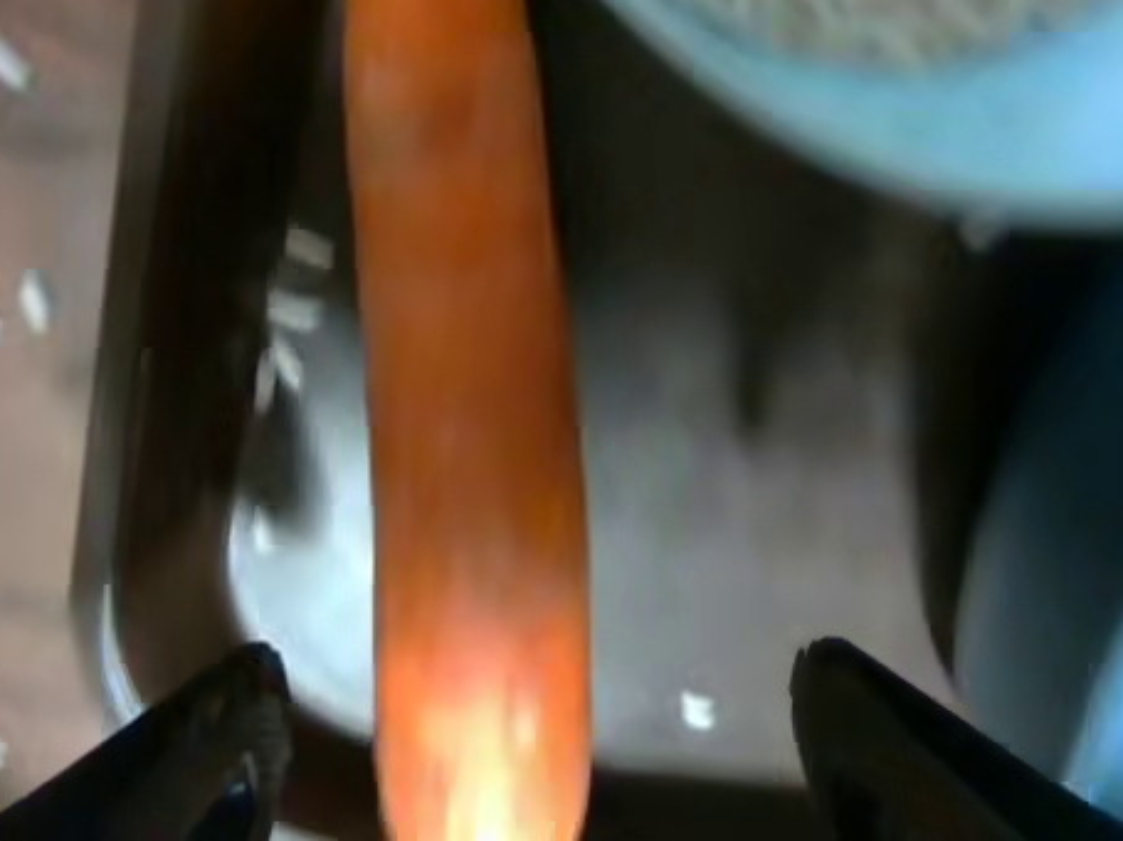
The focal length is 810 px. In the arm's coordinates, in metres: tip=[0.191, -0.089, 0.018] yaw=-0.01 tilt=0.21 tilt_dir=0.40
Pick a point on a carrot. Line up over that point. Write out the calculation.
Carrot: pixel (477, 482)
Spot straight below the gripper: (534, 681)
Offset right in the picture ≈ -0.006 m
Offset up in the picture ≈ 0.027 m
Picture right, in the arm's axes = (cos(yaw), sin(yaw)) = (cos(-0.01), sin(-0.01)) = (1.000, -0.010)
Picture up, in the arm's axes = (-sin(yaw), cos(yaw)) = (0.010, 1.000)
Move = offset right × picture right + offset up × picture up = -0.006 × (1.000, -0.010) + 0.027 × (0.010, 1.000) = (-0.006, 0.027) m
New position = tip + move = (0.191, -0.089) + (-0.006, 0.027) = (0.185, -0.062) m
Length of the move = √((-0.006)² + 0.027²) = 0.028 m
Lined up already (within 0.02 m)? 0.028 ≥ 0.02, so no
